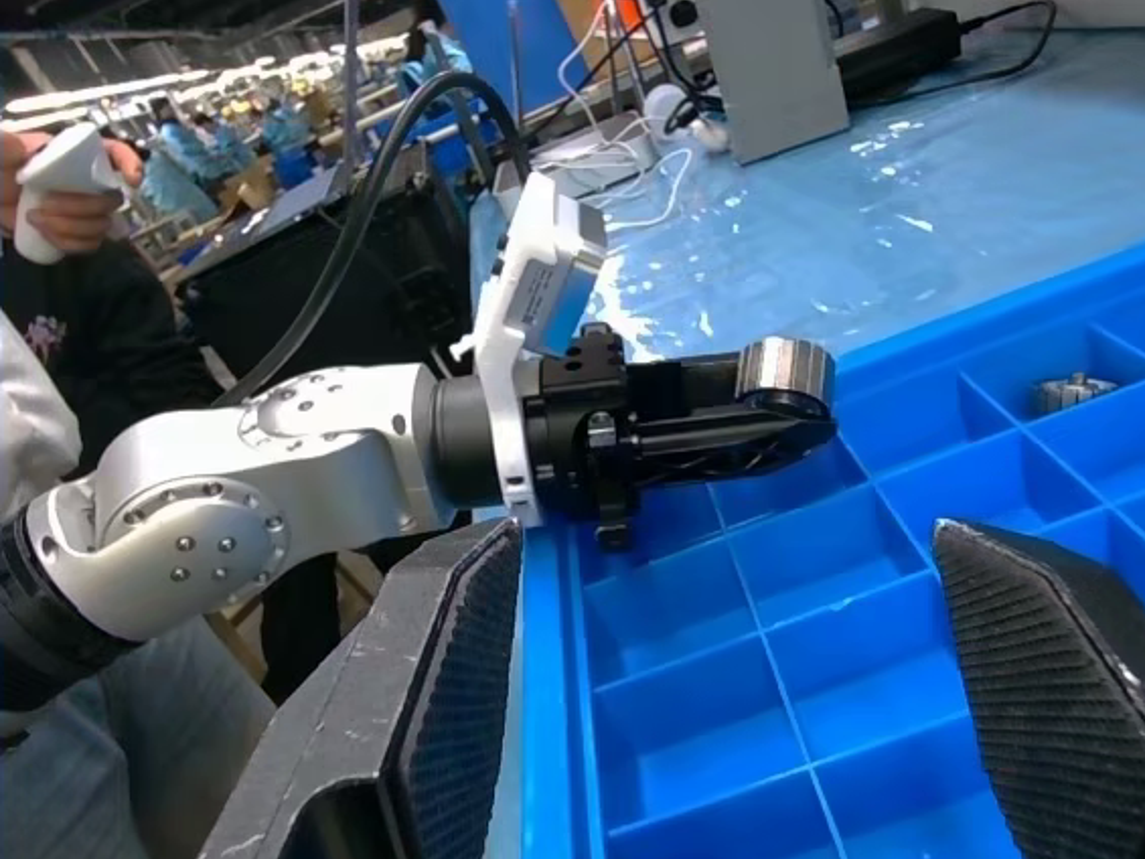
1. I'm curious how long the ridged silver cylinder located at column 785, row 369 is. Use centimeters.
Looks like 3.2 centimeters.
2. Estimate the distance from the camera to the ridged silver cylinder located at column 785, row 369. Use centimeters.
I'd estimate 26.2 centimeters.
